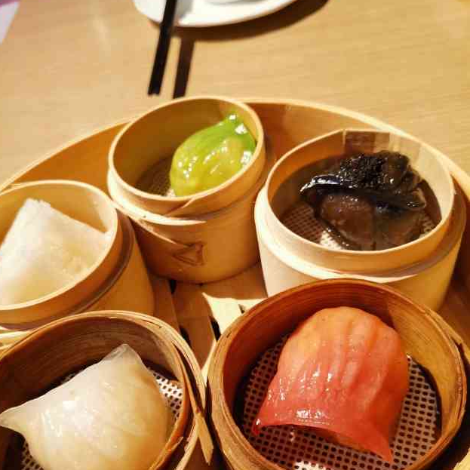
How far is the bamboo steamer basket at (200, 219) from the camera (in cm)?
27.9
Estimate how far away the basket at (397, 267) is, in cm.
24.6
